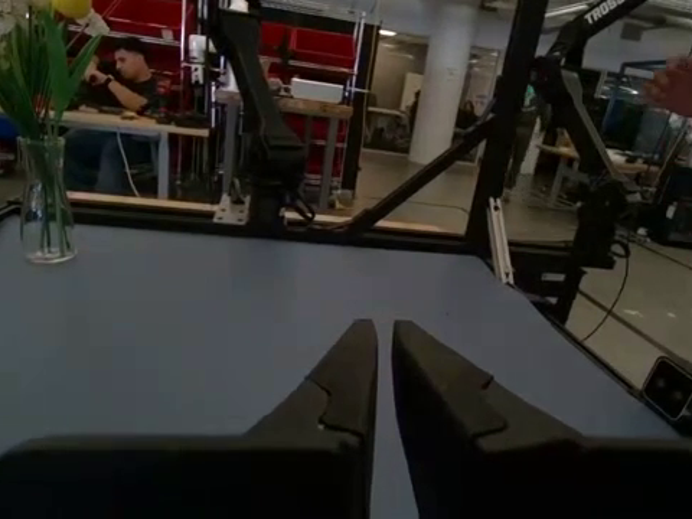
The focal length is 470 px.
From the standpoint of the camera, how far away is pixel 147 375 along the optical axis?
0.39m

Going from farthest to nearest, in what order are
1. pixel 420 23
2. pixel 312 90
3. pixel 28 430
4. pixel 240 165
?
pixel 420 23
pixel 312 90
pixel 240 165
pixel 28 430

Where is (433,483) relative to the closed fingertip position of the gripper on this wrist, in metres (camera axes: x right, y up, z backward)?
(0.004, -0.017, 0.034)

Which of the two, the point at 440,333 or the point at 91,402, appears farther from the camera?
the point at 440,333

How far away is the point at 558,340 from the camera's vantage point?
0.55m

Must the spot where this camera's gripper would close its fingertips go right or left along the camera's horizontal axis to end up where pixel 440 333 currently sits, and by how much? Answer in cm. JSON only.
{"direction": "right", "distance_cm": 9.7}

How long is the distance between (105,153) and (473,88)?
3.90m

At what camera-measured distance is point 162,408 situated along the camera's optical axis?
0.35m

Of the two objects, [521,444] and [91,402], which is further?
[91,402]

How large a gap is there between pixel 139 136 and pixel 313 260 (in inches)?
101.51

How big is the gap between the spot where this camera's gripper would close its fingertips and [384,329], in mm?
417

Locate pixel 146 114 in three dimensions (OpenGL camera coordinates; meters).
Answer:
(-1.232, 0.894, -2.874)

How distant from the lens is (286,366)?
42.5 centimetres

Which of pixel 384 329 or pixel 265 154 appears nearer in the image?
pixel 384 329

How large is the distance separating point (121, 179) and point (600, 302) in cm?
318.9

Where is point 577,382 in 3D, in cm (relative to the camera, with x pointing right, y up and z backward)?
(23.2, -12.4, -46.4)

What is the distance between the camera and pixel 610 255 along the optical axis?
0.86 meters

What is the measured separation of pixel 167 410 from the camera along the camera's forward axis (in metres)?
0.35

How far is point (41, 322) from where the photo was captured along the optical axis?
17.31 inches

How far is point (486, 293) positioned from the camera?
66.2cm

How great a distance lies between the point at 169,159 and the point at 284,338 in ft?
8.74

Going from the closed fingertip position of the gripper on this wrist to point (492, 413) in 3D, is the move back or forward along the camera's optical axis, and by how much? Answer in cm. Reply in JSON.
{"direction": "back", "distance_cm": 4.6}

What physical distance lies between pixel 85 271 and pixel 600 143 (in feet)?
2.72

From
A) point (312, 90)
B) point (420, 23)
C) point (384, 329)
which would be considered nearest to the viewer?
point (384, 329)

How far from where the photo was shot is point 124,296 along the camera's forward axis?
508 mm

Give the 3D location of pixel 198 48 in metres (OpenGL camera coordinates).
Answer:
(-0.837, 1.197, -2.642)

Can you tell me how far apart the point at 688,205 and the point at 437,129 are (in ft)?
8.32
